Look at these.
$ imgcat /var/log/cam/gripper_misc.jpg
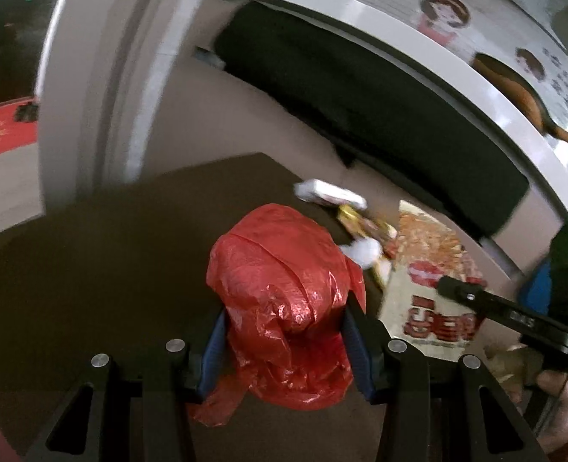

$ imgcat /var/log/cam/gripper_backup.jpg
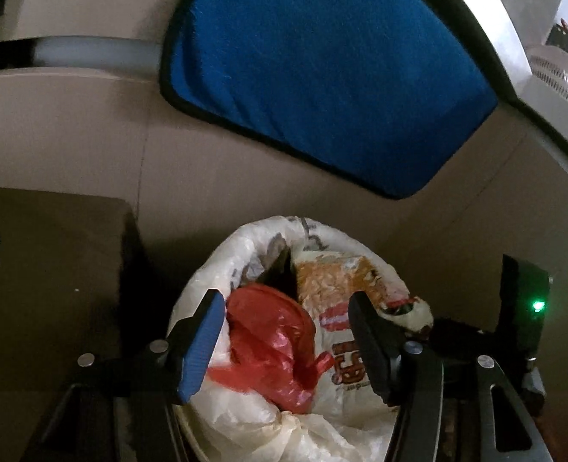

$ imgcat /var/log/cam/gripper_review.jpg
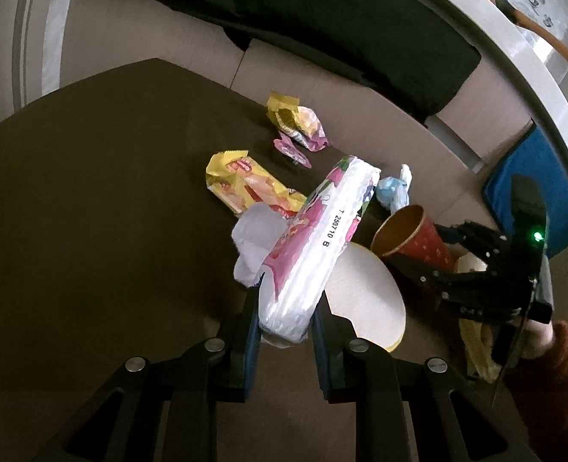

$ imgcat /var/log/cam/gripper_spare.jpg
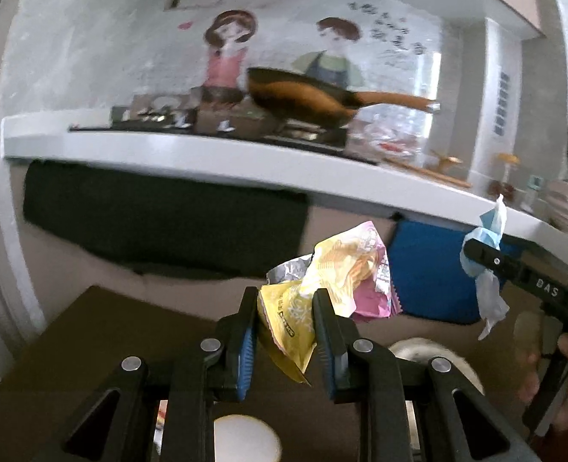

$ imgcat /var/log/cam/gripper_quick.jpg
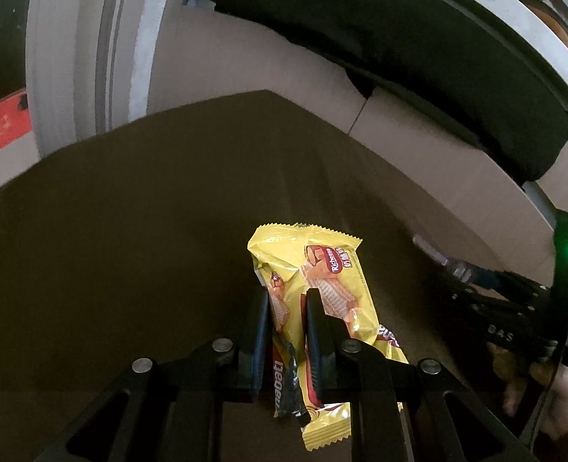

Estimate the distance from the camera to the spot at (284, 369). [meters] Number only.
0.105

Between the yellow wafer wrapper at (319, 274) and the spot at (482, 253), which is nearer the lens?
yellow wafer wrapper at (319, 274)

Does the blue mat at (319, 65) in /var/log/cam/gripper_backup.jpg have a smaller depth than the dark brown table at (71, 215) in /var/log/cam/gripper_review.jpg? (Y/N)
N

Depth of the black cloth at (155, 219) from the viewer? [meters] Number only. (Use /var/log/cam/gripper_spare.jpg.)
0.410

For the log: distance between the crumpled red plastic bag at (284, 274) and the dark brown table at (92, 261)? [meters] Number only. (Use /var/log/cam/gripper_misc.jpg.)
0.139

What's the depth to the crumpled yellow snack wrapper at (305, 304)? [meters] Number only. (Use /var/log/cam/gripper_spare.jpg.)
0.116

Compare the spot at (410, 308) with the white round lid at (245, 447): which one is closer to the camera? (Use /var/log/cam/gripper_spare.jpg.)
white round lid at (245, 447)

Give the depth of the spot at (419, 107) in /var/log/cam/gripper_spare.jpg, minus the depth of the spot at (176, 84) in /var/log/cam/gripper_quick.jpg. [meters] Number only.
-0.078

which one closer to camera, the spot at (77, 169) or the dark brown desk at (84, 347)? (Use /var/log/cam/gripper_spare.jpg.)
dark brown desk at (84, 347)

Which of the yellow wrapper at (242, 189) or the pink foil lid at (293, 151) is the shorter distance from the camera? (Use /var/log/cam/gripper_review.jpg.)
yellow wrapper

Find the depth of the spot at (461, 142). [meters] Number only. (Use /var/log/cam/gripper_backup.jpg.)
0.284

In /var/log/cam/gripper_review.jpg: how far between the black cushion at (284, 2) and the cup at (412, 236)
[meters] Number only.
0.330

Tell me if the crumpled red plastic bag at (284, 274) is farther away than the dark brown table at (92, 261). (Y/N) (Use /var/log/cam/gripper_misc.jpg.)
N

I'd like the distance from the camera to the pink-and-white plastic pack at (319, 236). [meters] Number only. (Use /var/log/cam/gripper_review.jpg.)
0.117

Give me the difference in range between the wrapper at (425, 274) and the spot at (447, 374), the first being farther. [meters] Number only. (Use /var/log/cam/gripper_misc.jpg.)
0.136

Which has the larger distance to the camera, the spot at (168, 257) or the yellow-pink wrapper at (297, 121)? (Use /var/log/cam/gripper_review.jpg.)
yellow-pink wrapper at (297, 121)

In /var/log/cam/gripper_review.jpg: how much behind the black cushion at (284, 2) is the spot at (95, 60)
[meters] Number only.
0.118

